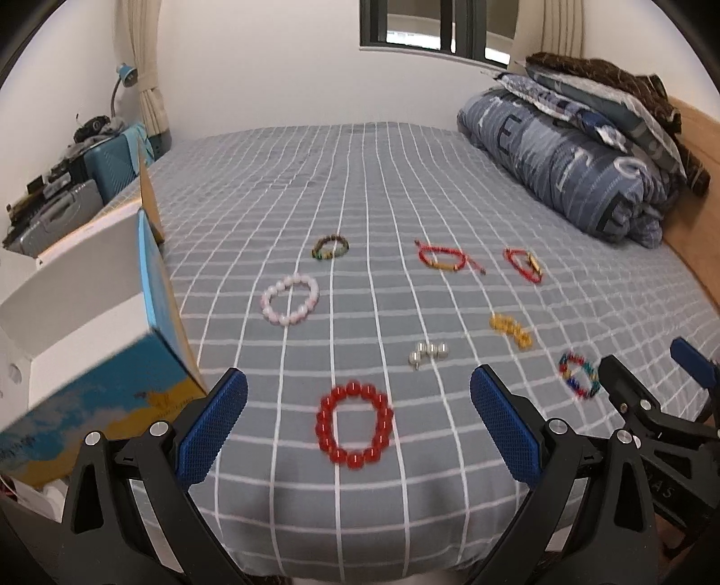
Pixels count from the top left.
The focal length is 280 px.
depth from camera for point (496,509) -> 15.0 cm.
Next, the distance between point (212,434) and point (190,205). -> 70.6 cm.
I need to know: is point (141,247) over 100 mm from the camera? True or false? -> True.
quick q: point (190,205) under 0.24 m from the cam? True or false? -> False.
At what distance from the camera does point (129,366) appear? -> 14.1 cm.
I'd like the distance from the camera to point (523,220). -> 53.6 cm.
